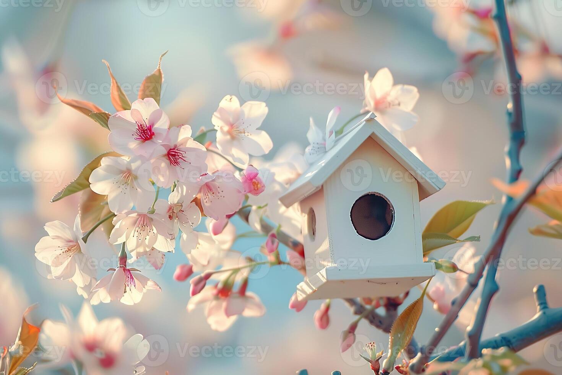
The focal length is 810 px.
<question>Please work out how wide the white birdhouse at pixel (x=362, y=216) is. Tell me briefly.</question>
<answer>It's about 9.4 cm across.</answer>
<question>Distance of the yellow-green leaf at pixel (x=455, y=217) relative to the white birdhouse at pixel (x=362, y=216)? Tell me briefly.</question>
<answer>I'd say 5.0 cm.</answer>
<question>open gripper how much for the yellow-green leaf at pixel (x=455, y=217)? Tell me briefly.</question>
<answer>1.8 cm or so.</answer>
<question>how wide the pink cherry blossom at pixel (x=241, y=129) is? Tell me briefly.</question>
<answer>Something like 3.8 cm.</answer>
